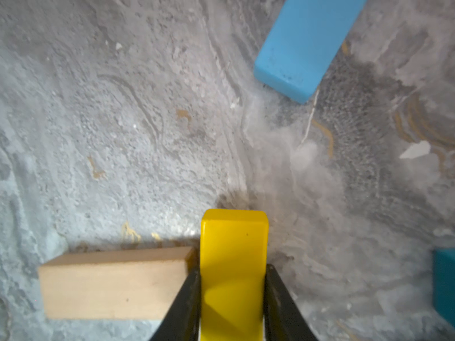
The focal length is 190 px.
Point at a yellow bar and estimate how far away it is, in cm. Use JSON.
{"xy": [234, 231], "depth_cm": 8.0}
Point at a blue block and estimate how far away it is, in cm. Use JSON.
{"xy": [313, 24], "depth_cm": 7.7}
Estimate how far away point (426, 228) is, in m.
0.090
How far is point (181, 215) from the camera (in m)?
0.106
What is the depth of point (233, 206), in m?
0.102
